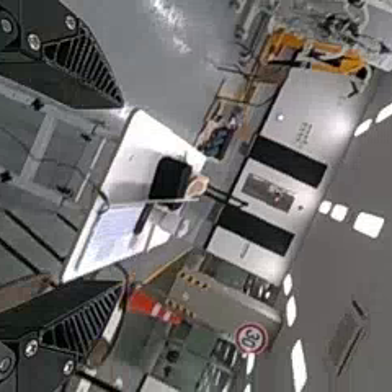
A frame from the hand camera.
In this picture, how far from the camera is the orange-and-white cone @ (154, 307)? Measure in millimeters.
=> 4607mm
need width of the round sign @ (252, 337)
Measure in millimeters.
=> 421mm
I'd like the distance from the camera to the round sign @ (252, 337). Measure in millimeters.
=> 4756mm
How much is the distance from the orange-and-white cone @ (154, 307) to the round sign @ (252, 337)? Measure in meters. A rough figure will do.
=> 1.36m
